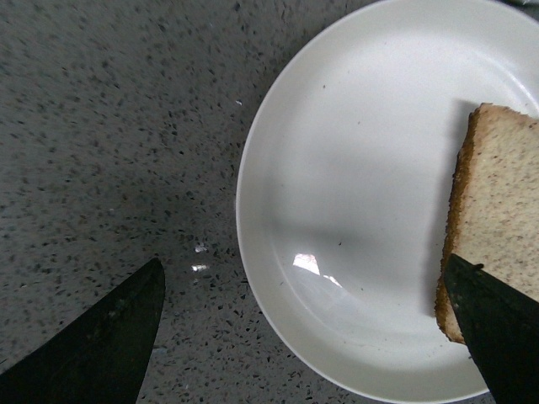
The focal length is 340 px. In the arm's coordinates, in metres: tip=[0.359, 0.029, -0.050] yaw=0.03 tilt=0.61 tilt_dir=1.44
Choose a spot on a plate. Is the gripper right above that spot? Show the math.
Plate: at (358, 130)
Going straight down, the gripper lands at: (276, 256)
Error right in the image: about 0.037 m
Error up in the image: about 0.060 m
Image right, in the arm's axes = (cos(yaw), sin(yaw)) = (cos(0.03), sin(0.03)) = (1.000, 0.030)
Image up, in the arm's axes = (-sin(yaw), cos(yaw)) = (-0.030, 1.000)
Move = error right * image right + error up * image up = 0.037 * (1.000, 0.030) + 0.060 * (-0.030, 1.000) = (0.035, 0.061) m
Target = tip + move = (0.359, 0.029) + (0.035, 0.061) = (0.394, 0.090) m
Distance to move = sqrt(0.035^2 + 0.061^2) = 0.070 m
Lined up (within 0.02 m)? 0.070 >= 0.02, so no
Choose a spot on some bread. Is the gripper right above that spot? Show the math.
Bread: at (493, 218)
Going straight down, the gripper lands at: (276, 256)
Error right in the image: about 0.099 m
Error up in the image: about 0.020 m
Image right, in the arm's axes = (cos(yaw), sin(yaw)) = (cos(0.03), sin(0.03)) = (1.000, 0.030)
Image up, in the arm's axes = (-sin(yaw), cos(yaw)) = (-0.030, 1.000)
Move = error right * image right + error up * image up = 0.099 * (1.000, 0.030) + 0.020 * (-0.030, 1.000) = (0.098, 0.023) m
Target = tip + move = (0.359, 0.029) + (0.098, 0.023) = (0.457, 0.052) m
Distance to move = sqrt(0.098^2 + 0.023^2) = 0.101 m
Lined up (within 0.02 m)? 0.101 >= 0.02, so no
